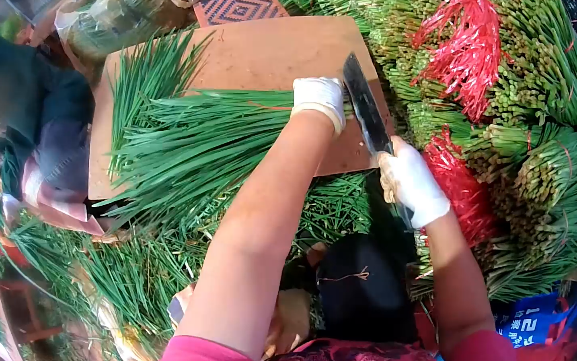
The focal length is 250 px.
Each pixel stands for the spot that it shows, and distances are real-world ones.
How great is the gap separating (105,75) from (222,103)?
1.289 feet

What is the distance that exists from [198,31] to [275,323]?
2.187 feet

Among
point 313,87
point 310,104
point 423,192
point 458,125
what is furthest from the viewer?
point 458,125

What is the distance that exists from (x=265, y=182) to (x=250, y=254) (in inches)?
3.14

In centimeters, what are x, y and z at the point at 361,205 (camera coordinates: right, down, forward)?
(20.5, 7.3, 67.6)

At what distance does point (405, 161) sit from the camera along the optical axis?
0.295m

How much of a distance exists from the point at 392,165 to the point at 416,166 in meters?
0.033

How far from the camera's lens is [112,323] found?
2.075 feet

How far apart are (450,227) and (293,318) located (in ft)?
1.205

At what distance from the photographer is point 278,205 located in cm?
24.6

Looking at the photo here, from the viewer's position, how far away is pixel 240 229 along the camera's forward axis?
0.222 metres

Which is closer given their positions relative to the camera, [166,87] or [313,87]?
[313,87]

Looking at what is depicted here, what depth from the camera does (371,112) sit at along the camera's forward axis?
0.352 meters

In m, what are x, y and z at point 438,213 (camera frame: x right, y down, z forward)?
(0.183, 0.043, 0.260)

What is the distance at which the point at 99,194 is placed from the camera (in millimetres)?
401

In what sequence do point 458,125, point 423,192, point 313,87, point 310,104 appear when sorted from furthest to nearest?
point 458,125 > point 313,87 > point 310,104 > point 423,192

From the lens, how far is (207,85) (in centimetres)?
46.6

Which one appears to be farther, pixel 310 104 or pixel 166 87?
pixel 166 87

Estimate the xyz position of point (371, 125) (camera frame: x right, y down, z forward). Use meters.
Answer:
(0.131, -0.083, 0.363)

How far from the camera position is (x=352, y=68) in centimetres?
36.3

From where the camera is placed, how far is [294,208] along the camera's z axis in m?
0.269

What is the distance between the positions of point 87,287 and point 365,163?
996 millimetres

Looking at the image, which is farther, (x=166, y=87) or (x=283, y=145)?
(x=166, y=87)
